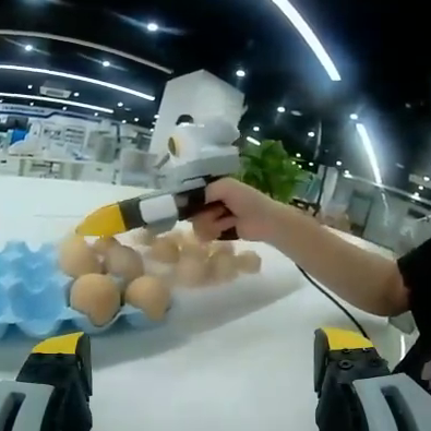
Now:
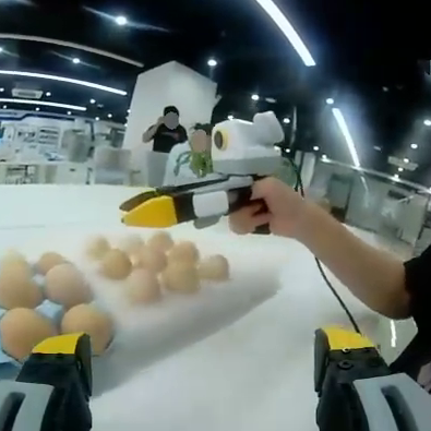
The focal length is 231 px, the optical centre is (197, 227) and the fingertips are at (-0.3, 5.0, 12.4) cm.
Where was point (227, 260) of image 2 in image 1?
[260, 259]
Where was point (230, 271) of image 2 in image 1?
[260, 269]
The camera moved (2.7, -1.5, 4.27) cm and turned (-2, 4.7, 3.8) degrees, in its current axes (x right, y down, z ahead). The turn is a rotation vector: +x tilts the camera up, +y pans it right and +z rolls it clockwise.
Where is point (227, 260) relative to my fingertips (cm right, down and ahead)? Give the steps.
Same point in image 1: (260, 259)
Lens distortion: small
Corrected for the turn = (260, 259) rotated by (2, -4.7, -3.8) degrees = (242, 247)
Disparity in x = 242 - 227 = 15 px
Pixels from centre = 242 - 197 = 45 px
Depth = (focal length * move right - pixels from centre * move ahead) / disparity = (231 * 2.7 - 45 * 4.27) / 15 = (623.7 - 192.15) / 15 = 431.55 / 15 = 28.8 cm
Right of the camera = (x - centre x) * depth / focal length = (227 - 197) * 28.8 / 231 = 3.7 cm
Down from the camera = (y - centre y) * depth / focal length = (260 - 227) * 28.8 / 231 = 4.1 cm
Offset = (right, down, depth) - fingertips = (3.7, 4.1, 28.8) - (-0.3, 5.0, 12.4) = (4.0, -0.9, 16.4) cm
Would the fingertips close on that exact spot? no
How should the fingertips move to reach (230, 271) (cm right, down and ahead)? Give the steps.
Same point in image 1: (260, 269)
Lens distortion: small
Corrected for the turn = (260, 269) rotated by (2, -4.7, -3.8) degrees = (242, 256)
Disparity in y = 256 - 271 = -15 px
Pixels from centre = 256 - 227 = 29 px
Depth = (focal length * move down - pixels from centre * move ahead) / disparity = (231 * (-1.5) - 29 * 4.27) / (-15) = (-346.5 - 123.83) / (-15) = -470.33 / (-15) = 31.4 cm
Right of the camera = (x - centre x) * depth / focal length = (230 - 197) * 31.4 / 231 = 4.5 cm
Down from the camera = (y - centre y) * depth / focal length = (271 - 227) * 31.4 / 231 = 6.0 cm
Offset = (right, down, depth) - fingertips = (4.5, 6.0, 31.4) - (-0.3, 5.0, 12.4) = (4.8, 1.0, 19.0) cm
Would the fingertips close on that exact spot? no
